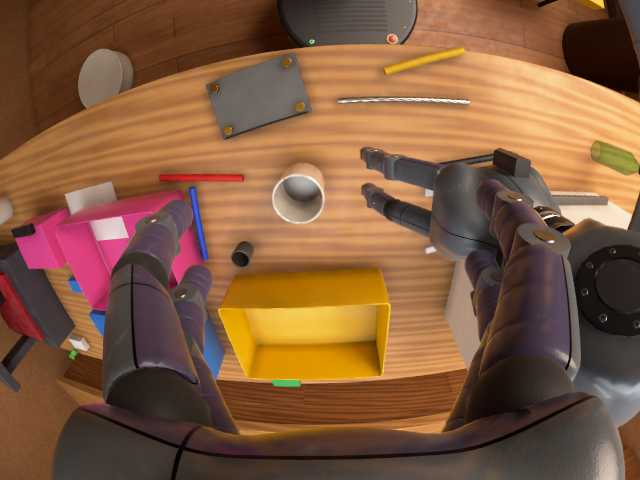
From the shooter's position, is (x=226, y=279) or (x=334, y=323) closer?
(x=226, y=279)

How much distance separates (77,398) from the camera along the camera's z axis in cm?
127.7

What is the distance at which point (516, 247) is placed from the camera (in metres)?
0.078

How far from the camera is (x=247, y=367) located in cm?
69.3

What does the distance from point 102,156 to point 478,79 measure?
863 millimetres

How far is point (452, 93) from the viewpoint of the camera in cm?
46.0

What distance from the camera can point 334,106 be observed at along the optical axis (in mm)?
488

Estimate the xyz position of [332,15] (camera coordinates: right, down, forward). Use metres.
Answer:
(0.051, -0.908, 0.893)

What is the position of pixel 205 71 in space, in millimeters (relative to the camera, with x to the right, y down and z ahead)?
(-223, -329, 453)

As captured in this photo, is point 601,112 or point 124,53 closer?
point 601,112

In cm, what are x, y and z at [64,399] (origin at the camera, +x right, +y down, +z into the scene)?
(-207.6, 129.6, 135.7)

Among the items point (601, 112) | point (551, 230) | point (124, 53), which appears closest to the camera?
point (551, 230)

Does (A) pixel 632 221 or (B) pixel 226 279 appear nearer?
(A) pixel 632 221

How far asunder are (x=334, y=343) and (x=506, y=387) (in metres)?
0.786

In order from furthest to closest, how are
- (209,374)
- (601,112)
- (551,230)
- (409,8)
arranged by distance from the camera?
(409,8) → (601,112) → (209,374) → (551,230)

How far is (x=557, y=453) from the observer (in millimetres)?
18

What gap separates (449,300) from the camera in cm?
68.3

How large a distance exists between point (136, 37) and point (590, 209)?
82.79 inches

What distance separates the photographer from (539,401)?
0.098 feet

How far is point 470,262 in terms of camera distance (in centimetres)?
15.1

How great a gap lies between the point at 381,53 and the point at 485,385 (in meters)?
0.547

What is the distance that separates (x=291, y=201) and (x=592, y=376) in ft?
1.774

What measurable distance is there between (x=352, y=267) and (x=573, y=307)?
2.002 ft
